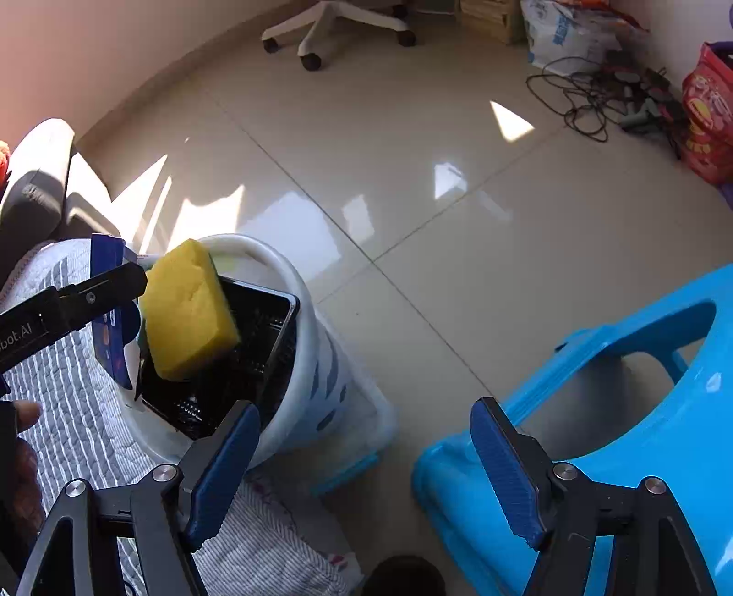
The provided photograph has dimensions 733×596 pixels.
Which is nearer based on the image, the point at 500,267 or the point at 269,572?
the point at 269,572

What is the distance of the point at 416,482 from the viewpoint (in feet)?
1.246

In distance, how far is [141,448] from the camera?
0.626 ft

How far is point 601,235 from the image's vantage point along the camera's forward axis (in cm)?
48.7

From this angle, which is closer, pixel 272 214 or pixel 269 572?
pixel 269 572

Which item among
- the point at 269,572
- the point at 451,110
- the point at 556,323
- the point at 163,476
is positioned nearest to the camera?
the point at 163,476

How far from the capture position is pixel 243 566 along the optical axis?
0.571 feet

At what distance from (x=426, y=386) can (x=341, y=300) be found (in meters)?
0.187

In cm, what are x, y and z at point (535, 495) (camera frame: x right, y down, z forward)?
(4.2, 4.4, 5.7)

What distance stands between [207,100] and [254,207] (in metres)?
0.646

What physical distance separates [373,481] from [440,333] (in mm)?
241

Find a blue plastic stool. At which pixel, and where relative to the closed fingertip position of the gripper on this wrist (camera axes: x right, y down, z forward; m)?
(618, 389), offset (0.413, 0.086, 0.231)

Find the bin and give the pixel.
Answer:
[321, 363]

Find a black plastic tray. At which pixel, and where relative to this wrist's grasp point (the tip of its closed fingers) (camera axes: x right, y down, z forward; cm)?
(256, 363), offset (-6.5, -0.6, 5.0)

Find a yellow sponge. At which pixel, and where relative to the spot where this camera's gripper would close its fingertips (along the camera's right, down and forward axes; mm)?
[188, 312], offset (-101, -37, 30)

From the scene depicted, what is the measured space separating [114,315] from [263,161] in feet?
2.024

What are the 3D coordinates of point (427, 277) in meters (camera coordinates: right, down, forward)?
(0.108, -0.058, 0.498)

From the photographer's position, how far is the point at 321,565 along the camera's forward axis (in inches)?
7.30

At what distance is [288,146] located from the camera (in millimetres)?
626

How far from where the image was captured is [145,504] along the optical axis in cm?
5.2

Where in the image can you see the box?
(110,339)

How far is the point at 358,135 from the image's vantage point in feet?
2.015
